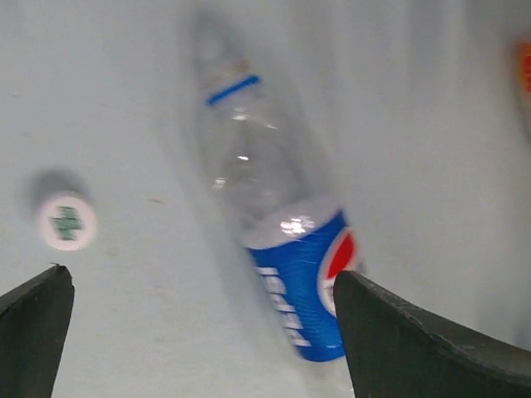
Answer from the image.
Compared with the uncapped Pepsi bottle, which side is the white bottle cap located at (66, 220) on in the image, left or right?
Left

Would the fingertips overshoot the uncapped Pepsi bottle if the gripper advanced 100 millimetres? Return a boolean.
True

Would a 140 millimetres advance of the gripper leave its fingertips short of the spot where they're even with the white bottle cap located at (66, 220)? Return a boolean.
False

